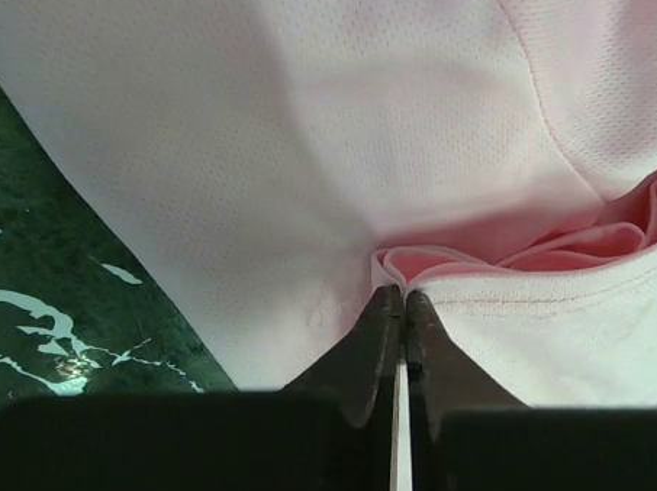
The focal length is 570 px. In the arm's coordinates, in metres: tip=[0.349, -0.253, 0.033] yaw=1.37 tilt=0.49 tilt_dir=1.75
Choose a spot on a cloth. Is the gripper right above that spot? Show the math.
Cloth: at (509, 94)
Where the gripper would land: (390, 274)
Gap right in the picture ≈ 0.030 m
Gap up in the picture ≈ 0.049 m
Picture right, in the arm's axes = (cos(yaw), sin(yaw)) = (cos(1.37), sin(1.37)) = (0.199, 0.980)
Picture up, in the arm's axes = (-sin(yaw), cos(yaw)) = (-0.980, 0.199)
Move = gap right × picture right + gap up × picture up = 0.030 × (0.199, 0.980) + 0.049 × (-0.980, 0.199) = (-0.042, 0.039) m
New position = tip + move = (0.349, -0.253) + (-0.042, 0.039) = (0.307, -0.214) m
Distance to move = √((-0.042)² + 0.039²) = 0.057 m
Lined up (within 0.02 m)? 0.057 ≥ 0.02, so no
